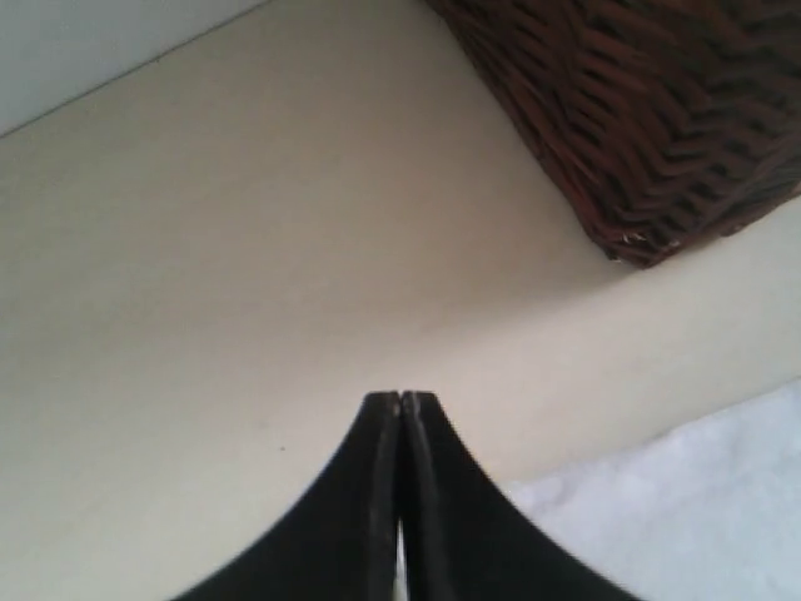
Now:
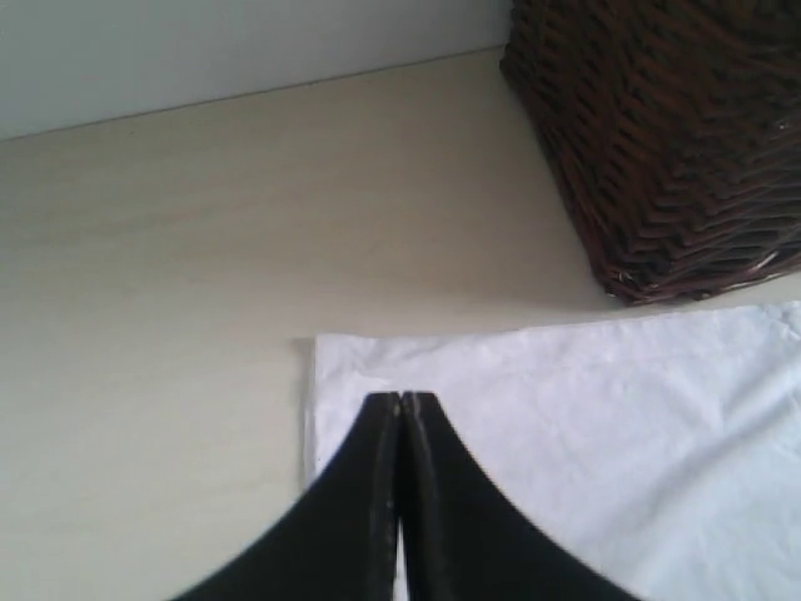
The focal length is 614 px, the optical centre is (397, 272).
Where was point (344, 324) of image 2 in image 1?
[283, 390]
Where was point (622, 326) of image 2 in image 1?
[639, 295]
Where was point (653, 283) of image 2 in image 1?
[674, 241]
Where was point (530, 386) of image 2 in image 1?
[541, 412]
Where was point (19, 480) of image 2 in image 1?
out of view
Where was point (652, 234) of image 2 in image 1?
[667, 189]
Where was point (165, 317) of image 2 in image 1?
[46, 443]
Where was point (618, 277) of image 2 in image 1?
[624, 239]
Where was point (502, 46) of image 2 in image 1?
out of view
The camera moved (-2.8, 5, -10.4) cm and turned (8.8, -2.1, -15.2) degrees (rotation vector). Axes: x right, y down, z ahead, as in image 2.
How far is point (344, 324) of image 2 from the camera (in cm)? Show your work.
In image 1: (283, 390)
Lens distortion: small
With the camera's turn undone = (283, 390) rotated by (-8.8, 2.1, 15.2) degrees = (262, 456)
Disparity in y = 456 - 324 = 132 px
Pixels from centre = 456 - 272 = 184 px
Depth = (focal length * move down - pixels from centre * move ahead) / disparity = (614 * 5 - 184 * (-10.4)) / 132 = (3070 - (-1913.6)) / 132 = 4983.6 / 132 = 37.8 cm
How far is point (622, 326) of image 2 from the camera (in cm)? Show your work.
In image 1: (639, 295)
Lens distortion: small
With the camera's turn undone = (639, 295) rotated by (-8.8, 2.1, 15.2) degrees = (644, 460)
Disparity in y = 460 - 326 = 134 px
Pixels from centre = 460 - 272 = 188 px
Depth = (focal length * move down - pixels from centre * move ahead) / disparity = (614 * 5 - 188 * (-10.4)) / 134 = (3070 - (-1955.2)) / 134 = 5025.2 / 134 = 37.5 cm
